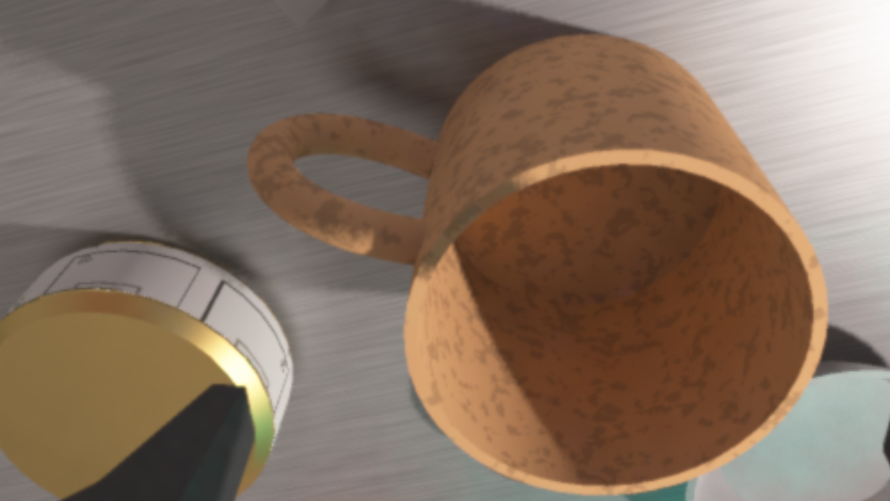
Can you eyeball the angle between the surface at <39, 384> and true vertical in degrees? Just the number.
90
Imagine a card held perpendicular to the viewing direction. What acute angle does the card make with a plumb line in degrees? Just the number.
60
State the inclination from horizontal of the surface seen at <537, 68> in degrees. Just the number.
89
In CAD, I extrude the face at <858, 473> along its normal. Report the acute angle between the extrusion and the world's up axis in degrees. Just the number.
0
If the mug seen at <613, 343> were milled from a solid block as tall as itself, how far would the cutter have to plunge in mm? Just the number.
73
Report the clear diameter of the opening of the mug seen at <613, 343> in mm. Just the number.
79
